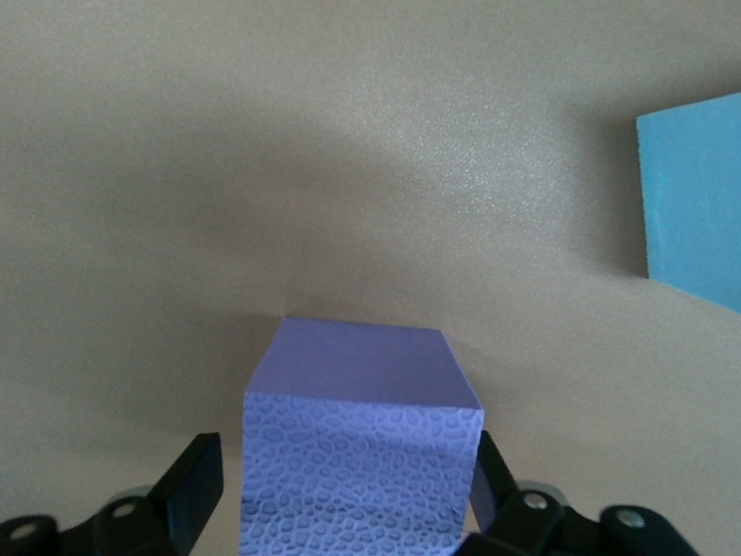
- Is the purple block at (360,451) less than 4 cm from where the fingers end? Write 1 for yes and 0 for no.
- 0
